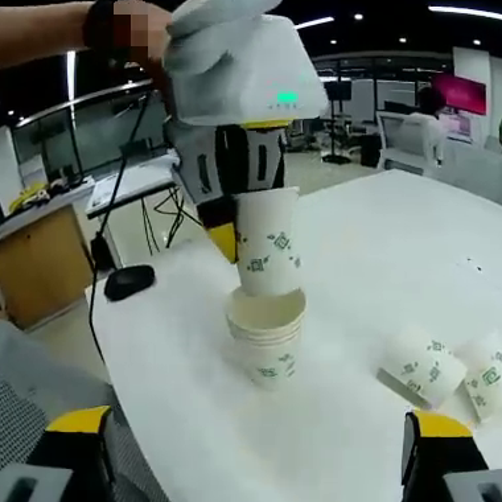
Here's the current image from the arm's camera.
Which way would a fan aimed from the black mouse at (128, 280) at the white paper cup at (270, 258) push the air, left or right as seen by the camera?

right

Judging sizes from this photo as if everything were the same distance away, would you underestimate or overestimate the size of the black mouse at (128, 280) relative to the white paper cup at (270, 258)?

underestimate

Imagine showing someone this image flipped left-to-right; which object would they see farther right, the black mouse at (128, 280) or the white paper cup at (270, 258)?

the black mouse

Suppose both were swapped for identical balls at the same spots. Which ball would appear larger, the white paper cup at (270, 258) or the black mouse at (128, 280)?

the white paper cup

